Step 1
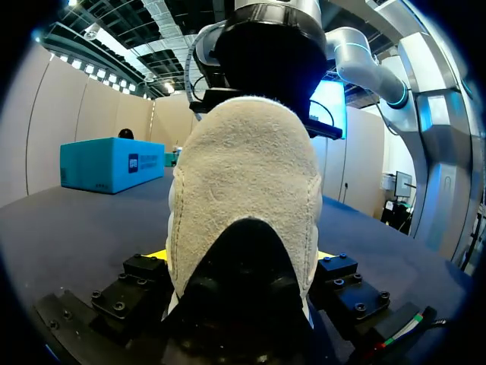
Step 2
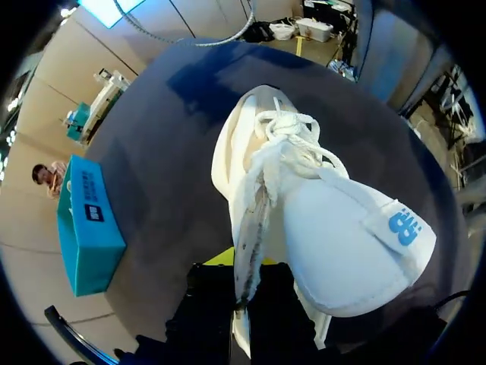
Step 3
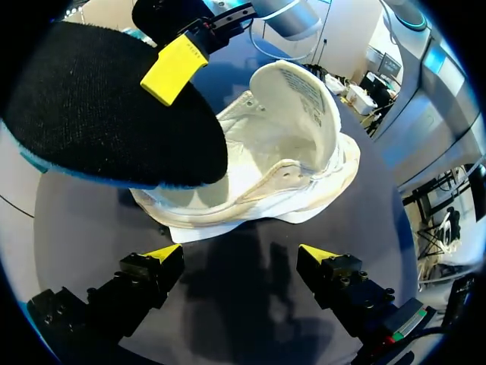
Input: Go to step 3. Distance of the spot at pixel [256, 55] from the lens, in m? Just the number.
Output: 0.41
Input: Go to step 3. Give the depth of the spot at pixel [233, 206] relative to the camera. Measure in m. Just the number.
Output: 0.11
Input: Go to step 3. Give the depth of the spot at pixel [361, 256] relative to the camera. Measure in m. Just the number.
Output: 0.18
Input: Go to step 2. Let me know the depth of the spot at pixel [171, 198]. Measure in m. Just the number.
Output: 0.29
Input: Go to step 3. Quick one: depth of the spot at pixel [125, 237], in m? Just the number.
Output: 0.17
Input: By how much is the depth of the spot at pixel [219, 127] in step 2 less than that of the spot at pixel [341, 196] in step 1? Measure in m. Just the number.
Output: 1.84
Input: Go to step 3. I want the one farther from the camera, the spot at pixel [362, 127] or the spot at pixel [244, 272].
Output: spot at pixel [362, 127]
